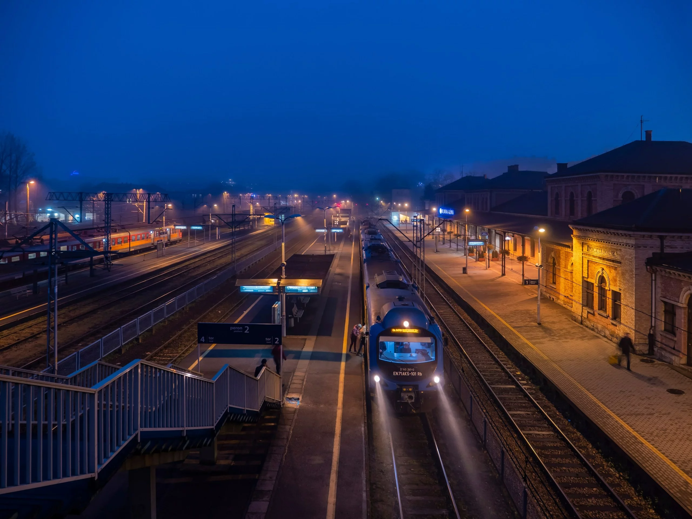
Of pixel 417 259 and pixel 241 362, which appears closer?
pixel 241 362

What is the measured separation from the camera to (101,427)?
5.75 metres

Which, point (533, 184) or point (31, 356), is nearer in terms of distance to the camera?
point (31, 356)

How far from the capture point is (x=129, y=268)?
45531mm

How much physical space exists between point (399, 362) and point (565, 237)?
19.5 m

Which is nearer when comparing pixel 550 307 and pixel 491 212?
pixel 550 307

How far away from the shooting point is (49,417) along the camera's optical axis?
5.04 m

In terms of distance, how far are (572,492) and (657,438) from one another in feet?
11.1

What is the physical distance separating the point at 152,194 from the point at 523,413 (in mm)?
61132

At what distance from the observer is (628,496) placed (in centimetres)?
1063

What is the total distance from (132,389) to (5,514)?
91.1 inches

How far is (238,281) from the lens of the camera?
67.9ft

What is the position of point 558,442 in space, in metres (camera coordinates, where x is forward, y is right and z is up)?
(13.10, 5.70, -4.93)

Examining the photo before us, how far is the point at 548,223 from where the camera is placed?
122ft

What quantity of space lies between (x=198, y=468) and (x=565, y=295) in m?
23.7

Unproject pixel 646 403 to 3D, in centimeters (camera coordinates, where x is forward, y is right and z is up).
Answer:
(1465, 901, -433)

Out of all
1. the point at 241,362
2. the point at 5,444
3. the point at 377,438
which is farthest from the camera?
the point at 241,362

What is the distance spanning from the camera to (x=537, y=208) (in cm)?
4641

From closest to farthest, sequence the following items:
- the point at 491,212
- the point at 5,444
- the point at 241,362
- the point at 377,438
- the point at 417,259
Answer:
1. the point at 5,444
2. the point at 377,438
3. the point at 241,362
4. the point at 417,259
5. the point at 491,212

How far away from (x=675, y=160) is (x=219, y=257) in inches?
1676

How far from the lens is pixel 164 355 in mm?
19875

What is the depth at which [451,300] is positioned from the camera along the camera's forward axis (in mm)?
32812

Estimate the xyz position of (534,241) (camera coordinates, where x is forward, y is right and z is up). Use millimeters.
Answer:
(41000, 15848, 1521)
